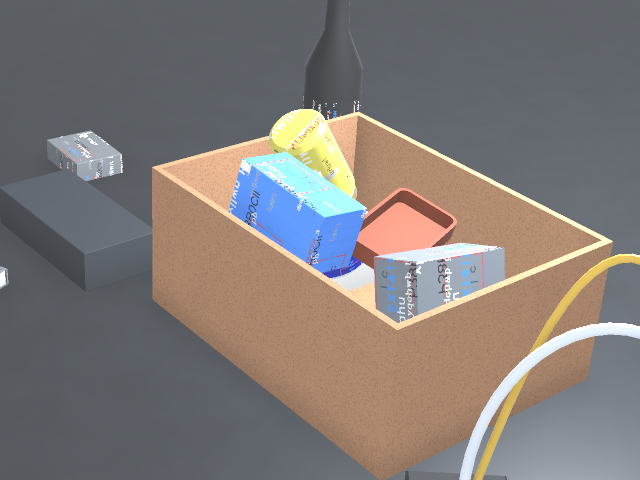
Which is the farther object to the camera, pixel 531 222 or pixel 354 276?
pixel 354 276

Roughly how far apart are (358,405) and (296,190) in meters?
0.236

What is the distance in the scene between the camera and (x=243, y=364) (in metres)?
1.342

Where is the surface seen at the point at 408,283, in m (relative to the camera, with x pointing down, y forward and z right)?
(0.043, 1.243, 0.087)

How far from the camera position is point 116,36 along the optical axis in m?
2.243

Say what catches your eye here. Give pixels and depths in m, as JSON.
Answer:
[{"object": "box", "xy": [85, 155], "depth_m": 1.730}]

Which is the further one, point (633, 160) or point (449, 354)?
point (633, 160)

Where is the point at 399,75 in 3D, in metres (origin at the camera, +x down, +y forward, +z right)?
(-0.281, 2.153, 0.136)

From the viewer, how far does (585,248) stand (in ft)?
4.182

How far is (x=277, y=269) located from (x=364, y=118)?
0.359 m

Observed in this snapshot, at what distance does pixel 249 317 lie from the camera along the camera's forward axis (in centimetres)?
130.8

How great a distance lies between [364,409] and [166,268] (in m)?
0.339

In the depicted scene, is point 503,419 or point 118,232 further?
point 118,232

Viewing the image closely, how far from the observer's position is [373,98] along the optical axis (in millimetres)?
2054

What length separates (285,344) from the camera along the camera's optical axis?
4.158ft

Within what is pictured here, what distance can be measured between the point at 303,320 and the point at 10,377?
0.323 meters

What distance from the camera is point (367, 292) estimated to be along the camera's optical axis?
150.1cm

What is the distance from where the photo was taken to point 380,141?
5.009 ft
